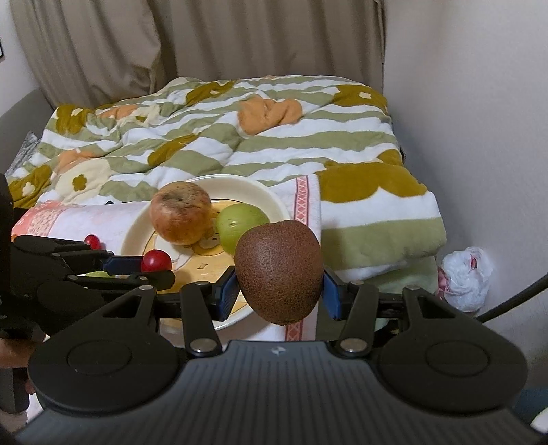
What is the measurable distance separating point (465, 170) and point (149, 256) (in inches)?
28.34

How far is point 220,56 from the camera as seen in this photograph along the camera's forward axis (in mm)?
1188

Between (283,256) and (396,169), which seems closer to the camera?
(283,256)

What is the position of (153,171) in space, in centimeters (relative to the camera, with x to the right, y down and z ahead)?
(-34.3, -10.8, 64.5)

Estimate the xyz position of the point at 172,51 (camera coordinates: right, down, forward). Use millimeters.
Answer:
(-565, -857, 1104)

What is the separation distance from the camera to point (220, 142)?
722mm

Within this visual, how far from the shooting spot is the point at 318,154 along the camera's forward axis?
0.666 metres

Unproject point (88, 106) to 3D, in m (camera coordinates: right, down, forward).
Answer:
(-1.223, -0.674, 1.224)

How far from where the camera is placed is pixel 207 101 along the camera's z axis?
1.002 metres

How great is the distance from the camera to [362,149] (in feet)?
2.167

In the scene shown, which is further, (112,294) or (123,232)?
(123,232)

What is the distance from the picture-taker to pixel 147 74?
1136 mm

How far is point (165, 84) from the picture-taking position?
4.062ft

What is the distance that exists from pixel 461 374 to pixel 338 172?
0.482 m

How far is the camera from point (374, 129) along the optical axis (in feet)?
2.290

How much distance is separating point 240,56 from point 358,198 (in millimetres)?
1144

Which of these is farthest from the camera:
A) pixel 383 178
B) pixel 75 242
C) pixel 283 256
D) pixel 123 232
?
pixel 383 178

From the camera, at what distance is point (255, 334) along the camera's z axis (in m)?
0.215

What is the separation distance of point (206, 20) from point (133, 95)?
60.5cm

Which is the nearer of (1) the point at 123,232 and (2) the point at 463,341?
(2) the point at 463,341

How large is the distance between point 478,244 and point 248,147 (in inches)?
27.92

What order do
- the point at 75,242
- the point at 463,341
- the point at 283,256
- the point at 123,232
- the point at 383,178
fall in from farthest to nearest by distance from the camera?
1. the point at 383,178
2. the point at 123,232
3. the point at 75,242
4. the point at 283,256
5. the point at 463,341

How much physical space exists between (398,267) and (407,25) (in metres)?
0.866
